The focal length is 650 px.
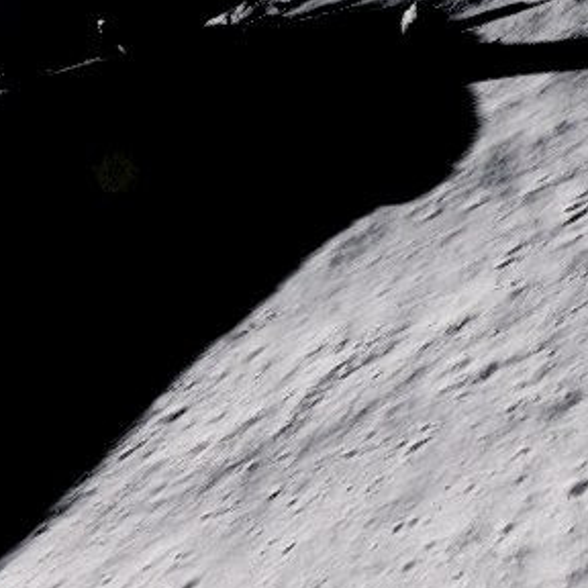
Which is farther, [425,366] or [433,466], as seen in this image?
[425,366]

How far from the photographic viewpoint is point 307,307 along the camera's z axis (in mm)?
27180

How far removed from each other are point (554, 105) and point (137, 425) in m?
28.1

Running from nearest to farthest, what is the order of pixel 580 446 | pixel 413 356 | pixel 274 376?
1. pixel 580 446
2. pixel 413 356
3. pixel 274 376

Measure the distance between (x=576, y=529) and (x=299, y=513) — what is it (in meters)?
6.44

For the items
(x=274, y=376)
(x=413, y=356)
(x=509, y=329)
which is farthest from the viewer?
(x=274, y=376)

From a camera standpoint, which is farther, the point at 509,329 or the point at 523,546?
the point at 509,329

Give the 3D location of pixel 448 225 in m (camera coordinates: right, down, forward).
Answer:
(6.44, -2.92, 28.14)

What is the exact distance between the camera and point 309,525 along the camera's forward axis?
49.5 ft

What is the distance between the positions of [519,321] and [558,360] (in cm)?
270

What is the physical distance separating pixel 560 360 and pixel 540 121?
23.4m

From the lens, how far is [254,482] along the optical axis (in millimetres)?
18043

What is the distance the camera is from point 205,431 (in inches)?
883

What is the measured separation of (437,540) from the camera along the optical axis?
12.8 m

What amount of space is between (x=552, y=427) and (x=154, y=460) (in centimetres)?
1362

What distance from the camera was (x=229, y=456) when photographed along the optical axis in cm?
2006

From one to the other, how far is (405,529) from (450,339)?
732 centimetres

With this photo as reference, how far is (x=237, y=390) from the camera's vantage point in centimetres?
2381

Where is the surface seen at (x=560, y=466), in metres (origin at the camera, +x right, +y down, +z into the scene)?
(5.01, 3.26, 12.91)

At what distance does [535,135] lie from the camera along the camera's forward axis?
3394cm

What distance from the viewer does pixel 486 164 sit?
33.4 meters

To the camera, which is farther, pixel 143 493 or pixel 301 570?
pixel 143 493

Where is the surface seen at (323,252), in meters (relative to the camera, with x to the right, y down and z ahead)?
(1.37, -2.08, 32.35)
